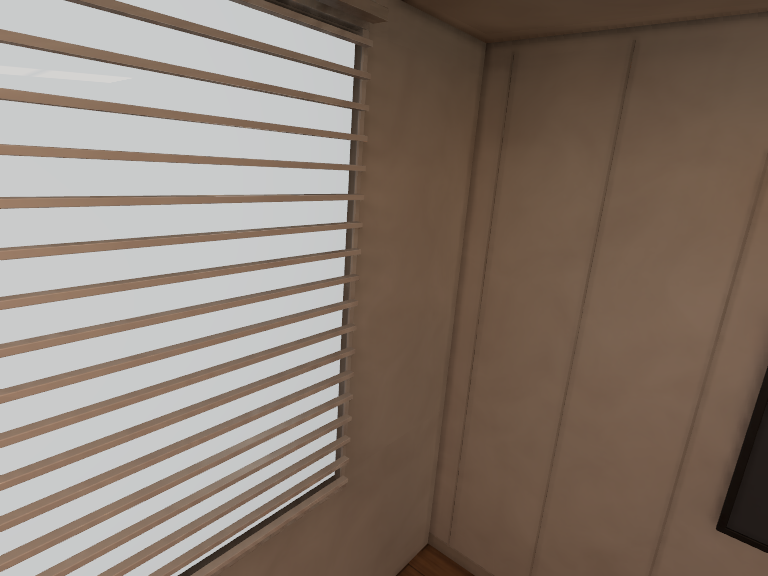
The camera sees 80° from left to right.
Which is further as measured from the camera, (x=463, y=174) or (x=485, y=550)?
(x=485, y=550)

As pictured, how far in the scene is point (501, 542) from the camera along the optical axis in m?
2.644

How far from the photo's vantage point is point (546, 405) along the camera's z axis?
2328 millimetres

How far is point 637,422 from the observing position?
2059mm

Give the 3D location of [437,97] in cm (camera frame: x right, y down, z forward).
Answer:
(23.7, -84.6, 202.6)

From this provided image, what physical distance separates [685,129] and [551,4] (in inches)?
27.88

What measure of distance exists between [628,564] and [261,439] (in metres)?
1.894

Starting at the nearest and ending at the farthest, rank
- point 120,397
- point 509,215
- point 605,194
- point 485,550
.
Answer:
point 120,397 < point 605,194 < point 509,215 < point 485,550

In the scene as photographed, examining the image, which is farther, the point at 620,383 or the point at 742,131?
the point at 620,383

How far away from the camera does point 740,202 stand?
1.700 meters

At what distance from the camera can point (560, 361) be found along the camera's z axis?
2.243 meters

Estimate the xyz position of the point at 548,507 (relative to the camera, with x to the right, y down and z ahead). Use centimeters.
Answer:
(87.0, 116.1, 241.4)

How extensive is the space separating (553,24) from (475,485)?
2.400 metres

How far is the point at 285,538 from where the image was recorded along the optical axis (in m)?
1.909

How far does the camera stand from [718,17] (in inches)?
65.20

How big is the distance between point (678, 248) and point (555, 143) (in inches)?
27.20

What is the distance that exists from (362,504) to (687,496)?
4.831 feet

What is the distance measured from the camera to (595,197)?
202.0 centimetres

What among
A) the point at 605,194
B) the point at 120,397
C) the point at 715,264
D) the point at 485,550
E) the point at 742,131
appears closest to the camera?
the point at 120,397

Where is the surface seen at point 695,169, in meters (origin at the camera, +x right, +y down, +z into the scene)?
(1.209, -0.460, 1.772)

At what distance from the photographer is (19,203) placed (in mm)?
910

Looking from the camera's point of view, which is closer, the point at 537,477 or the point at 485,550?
the point at 537,477

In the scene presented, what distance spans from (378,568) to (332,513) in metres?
0.738
